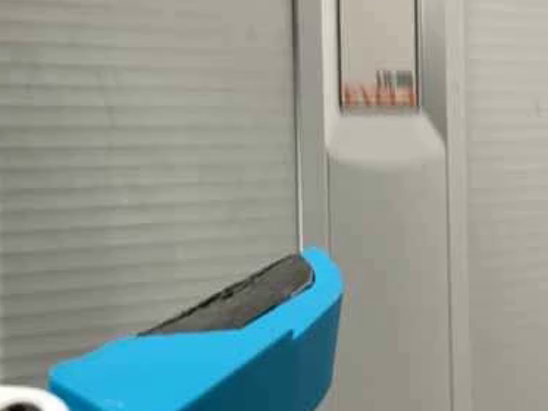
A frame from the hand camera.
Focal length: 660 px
Query: What distance separates the spot at pixel (495, 79) from the camera? [mm] Number only.
Result: 304
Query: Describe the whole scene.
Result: A blue gripper finger with a dark grey pad reaches in from the bottom of the view. Behind it are pale grey panels with horizontal ridges on either side of a smooth vertical column. A recessed opening or window near the top of the column shows some small orange and dark shapes, which are too blurry to identify.
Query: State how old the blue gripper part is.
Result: The photo doesn't show how old the blue gripper part is, so I can't tell.
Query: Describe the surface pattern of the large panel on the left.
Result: It has evenly spaced horizontal ridges running across it, like slats.
